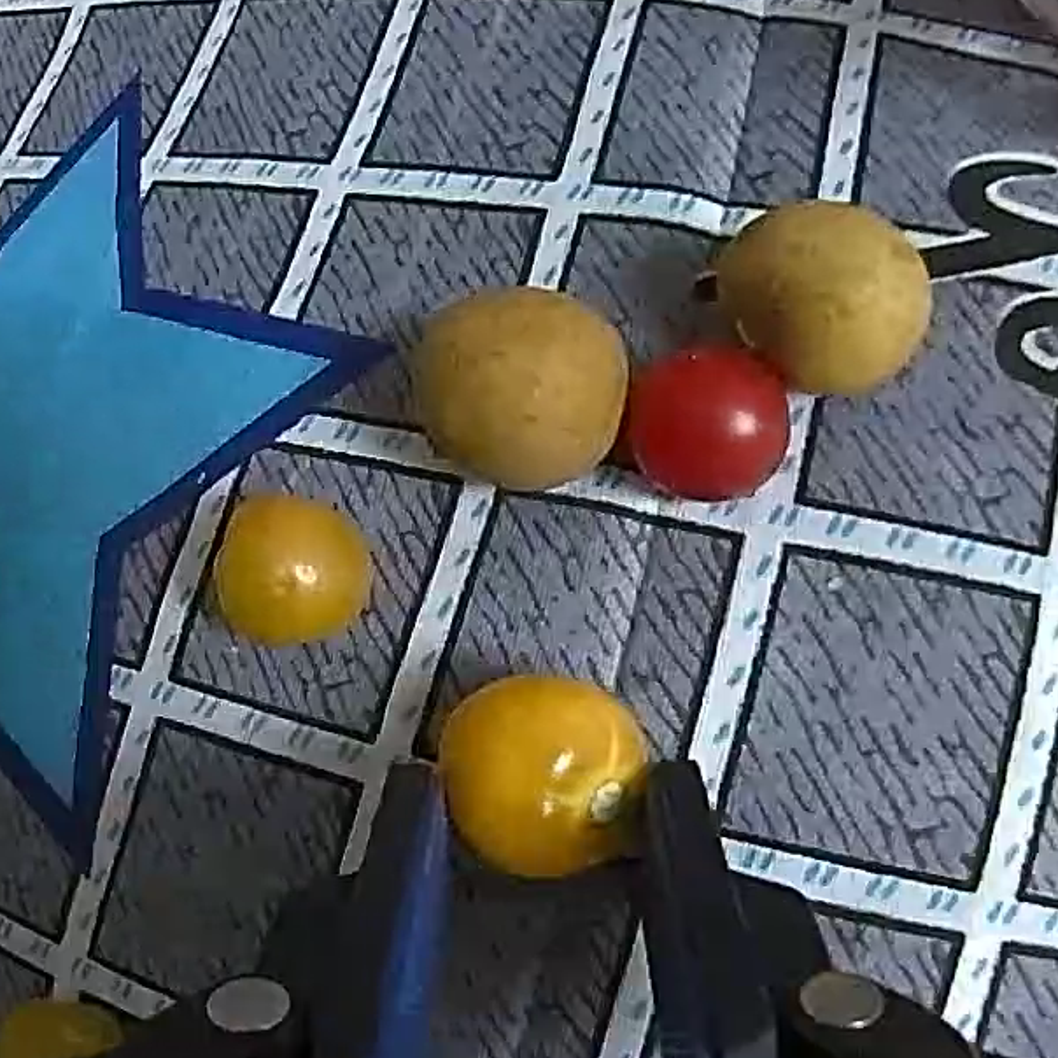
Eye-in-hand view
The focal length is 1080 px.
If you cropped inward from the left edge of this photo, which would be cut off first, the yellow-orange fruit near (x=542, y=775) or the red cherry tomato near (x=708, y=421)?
the yellow-orange fruit
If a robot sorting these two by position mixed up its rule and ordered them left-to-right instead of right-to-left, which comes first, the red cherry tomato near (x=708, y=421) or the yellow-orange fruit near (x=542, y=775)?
the yellow-orange fruit
